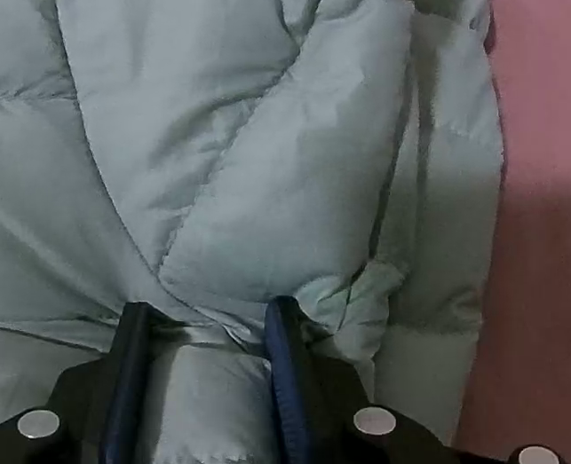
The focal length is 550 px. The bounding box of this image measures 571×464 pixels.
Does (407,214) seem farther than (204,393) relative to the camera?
Yes

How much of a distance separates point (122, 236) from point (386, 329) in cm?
6.3

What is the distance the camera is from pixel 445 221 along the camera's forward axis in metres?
0.132

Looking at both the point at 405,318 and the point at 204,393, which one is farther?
the point at 405,318

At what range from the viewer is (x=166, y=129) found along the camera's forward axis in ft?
0.356

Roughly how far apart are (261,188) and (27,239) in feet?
0.171

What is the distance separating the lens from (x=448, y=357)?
0.407 feet

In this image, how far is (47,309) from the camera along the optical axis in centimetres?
11.1

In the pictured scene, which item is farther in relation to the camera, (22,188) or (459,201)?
(459,201)

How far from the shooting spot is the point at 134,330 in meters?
0.103

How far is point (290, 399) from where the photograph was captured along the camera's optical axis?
8.7 centimetres

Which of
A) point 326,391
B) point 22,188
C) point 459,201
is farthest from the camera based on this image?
point 459,201

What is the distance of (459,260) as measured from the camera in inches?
5.12

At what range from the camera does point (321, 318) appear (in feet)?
0.364

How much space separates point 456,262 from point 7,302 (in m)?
0.105

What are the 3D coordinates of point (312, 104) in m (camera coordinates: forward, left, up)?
(0.107, -0.006, 0.025)

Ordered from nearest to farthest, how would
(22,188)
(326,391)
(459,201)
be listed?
(326,391), (22,188), (459,201)

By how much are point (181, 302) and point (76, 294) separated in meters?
0.023

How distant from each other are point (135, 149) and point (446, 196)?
76mm

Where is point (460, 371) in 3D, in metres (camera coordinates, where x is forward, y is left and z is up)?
(0.123, -0.042, -0.033)

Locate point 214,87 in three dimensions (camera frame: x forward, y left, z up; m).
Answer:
(0.108, 0.014, 0.030)

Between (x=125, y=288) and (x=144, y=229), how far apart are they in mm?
14

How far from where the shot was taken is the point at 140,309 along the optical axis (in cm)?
10.9
